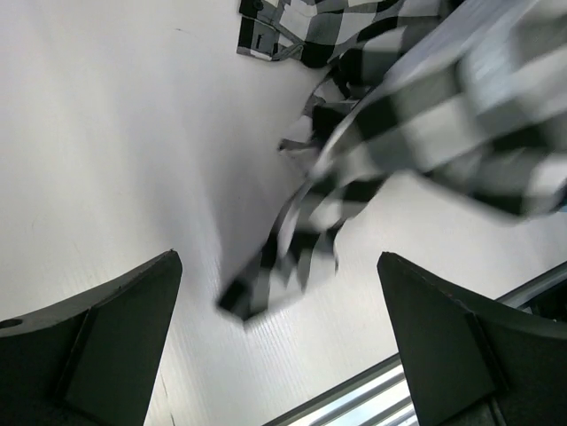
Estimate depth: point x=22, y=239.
I'd say 0.303 m.
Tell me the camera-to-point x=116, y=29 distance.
0.352 m or so.
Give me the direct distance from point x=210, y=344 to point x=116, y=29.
Around 0.336 m.
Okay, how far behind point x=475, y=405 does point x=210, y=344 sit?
by 0.268 m
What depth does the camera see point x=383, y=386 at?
The camera is 0.406 m from point x=383, y=386.
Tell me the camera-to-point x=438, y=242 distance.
I'd estimate 0.456 m.
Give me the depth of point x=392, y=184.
Estimated at 0.443 m.
